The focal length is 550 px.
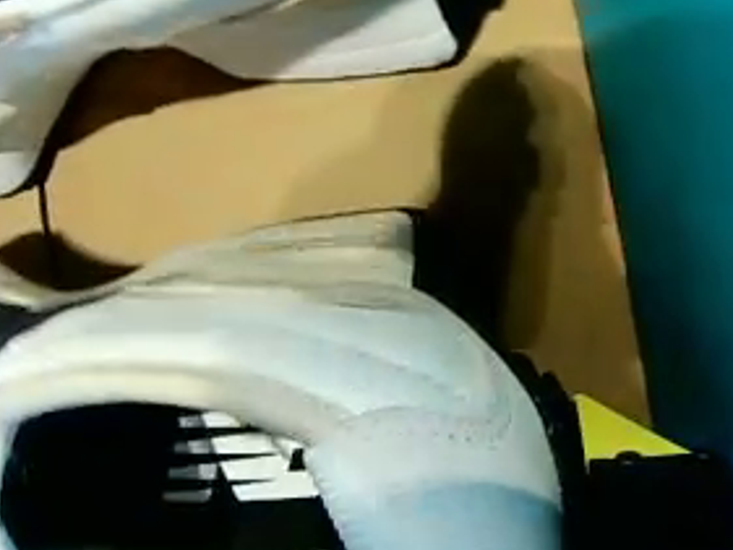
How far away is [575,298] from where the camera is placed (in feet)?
0.53

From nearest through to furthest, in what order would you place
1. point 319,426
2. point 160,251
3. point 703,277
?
point 319,426 → point 703,277 → point 160,251

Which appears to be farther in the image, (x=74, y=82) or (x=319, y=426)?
(x=74, y=82)

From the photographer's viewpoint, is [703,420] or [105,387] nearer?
[105,387]

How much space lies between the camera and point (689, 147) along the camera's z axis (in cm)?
9.3

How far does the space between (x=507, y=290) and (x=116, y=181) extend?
0.14 m

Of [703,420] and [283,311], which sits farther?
[703,420]

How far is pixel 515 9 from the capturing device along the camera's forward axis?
0.493ft

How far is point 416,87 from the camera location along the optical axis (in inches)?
6.28

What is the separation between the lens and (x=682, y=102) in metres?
0.09

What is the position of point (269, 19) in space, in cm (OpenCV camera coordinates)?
(-2.7, -5.9, 12.2)

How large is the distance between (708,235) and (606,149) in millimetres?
64

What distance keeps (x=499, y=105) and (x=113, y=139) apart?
0.448 ft

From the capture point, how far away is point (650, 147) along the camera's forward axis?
4.48 inches

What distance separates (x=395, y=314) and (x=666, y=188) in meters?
0.07

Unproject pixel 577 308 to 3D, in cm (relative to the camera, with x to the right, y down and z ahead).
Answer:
(6.5, 1.1, 16.1)

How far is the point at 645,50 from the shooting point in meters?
0.10

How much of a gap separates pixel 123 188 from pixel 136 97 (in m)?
0.03

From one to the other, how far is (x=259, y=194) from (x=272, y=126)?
22mm

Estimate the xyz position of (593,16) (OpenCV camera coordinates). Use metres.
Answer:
(0.061, -0.073, 0.133)

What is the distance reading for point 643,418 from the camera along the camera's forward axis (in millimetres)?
163

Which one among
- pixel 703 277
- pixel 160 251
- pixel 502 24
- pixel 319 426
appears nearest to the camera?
pixel 319 426

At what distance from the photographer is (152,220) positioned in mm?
182
